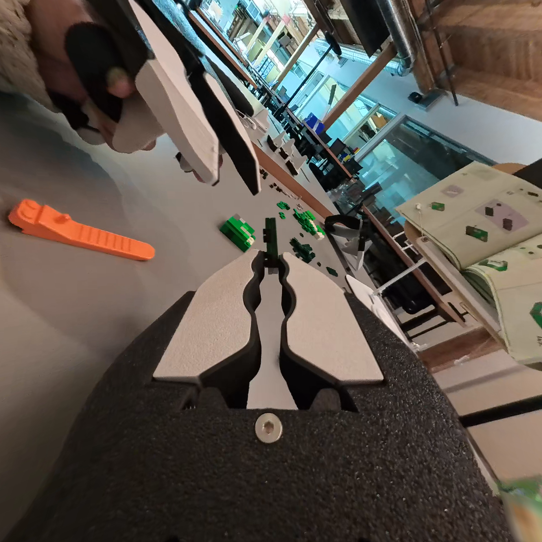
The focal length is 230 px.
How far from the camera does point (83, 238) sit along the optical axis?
0.461 feet

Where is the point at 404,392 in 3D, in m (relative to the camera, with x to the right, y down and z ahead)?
(0.035, 0.032, 0.060)

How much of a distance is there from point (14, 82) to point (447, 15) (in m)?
5.705

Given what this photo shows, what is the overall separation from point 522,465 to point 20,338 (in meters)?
4.084

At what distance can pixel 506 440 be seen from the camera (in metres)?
2.501

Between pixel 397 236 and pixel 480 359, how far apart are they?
2.179 m

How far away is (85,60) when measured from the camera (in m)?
0.110

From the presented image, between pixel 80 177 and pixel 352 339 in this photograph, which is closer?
pixel 352 339

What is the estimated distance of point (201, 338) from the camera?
74 mm

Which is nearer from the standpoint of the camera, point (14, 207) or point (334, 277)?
point (14, 207)

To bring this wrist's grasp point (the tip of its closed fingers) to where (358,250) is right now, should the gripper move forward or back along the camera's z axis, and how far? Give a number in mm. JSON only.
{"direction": "forward", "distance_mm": 466}

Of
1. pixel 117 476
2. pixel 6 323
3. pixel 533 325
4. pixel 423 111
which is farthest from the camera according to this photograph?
pixel 423 111

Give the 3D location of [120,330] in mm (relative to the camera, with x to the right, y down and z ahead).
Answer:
(-86, 34, 130)

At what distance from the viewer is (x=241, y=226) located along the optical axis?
0.894 feet

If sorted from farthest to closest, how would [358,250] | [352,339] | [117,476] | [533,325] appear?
[358,250], [533,325], [352,339], [117,476]

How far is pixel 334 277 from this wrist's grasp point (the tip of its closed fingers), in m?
0.340

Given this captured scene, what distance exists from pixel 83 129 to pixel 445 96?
254.19 inches

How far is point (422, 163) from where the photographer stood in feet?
14.570

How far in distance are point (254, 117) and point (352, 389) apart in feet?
2.684

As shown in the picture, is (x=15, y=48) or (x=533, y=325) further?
(x=533, y=325)

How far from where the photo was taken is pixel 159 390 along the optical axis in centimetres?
6.0

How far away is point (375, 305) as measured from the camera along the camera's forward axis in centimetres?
51.4

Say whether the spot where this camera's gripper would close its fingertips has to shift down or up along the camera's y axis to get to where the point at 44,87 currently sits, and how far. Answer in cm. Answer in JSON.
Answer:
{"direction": "up", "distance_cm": 11.0}

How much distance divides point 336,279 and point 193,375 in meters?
0.429

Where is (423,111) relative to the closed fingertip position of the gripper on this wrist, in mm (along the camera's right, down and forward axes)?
(3134, -3282, 4537)

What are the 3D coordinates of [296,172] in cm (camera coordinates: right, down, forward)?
(7.3, -28.0, 64.4)

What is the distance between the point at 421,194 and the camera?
1.641 ft
